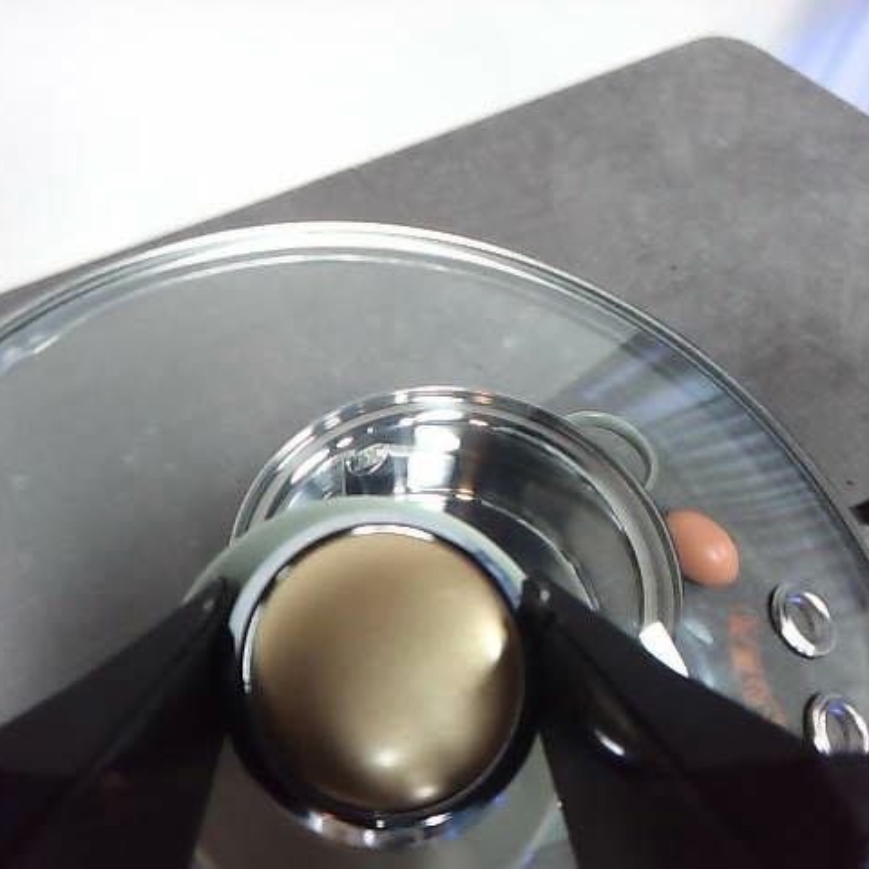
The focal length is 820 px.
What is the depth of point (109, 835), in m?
0.080
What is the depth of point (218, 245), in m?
0.258
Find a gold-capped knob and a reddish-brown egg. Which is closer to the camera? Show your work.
Gold-capped knob: pixel (388, 650), depth ≈ 10.4 cm
Reddish-brown egg: pixel (705, 547), depth ≈ 53.6 cm
Comparison: 10.4 < 53.6
Closer: gold-capped knob
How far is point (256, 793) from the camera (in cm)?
12.2
